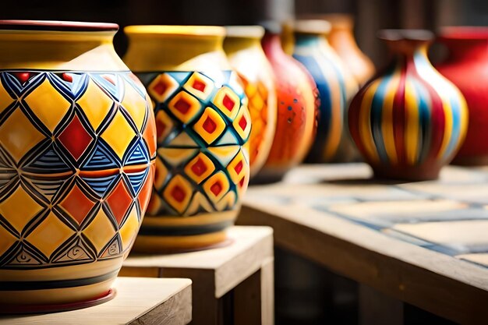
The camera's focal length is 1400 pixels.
Q1. If you measured straight from the striped vase at (408, 112) to the red vase at (289, 111) with a ruler, what would you get in metres? A rough figure will do.
A1. 0.2

Q2. the striped vase at (408, 112), width
Answer in metres. A rough figure will do.
A2. 0.2

Q3. So how long's the ceramic vase at (192, 135) in metres? A rough figure will do.
A3. 0.3

Q4. Could you estimate how far the ceramic vase at (192, 135) is from the camera in metres? A rough figure will do.
A4. 1.8

Q5. What's the z-distance of the striped vase at (408, 112) from the camera in metres? A rough figure will do.
A5. 2.4

Q6. What's the depth of the red vase at (289, 111) in this frame in metres? A rough figure will do.
A6. 2.4

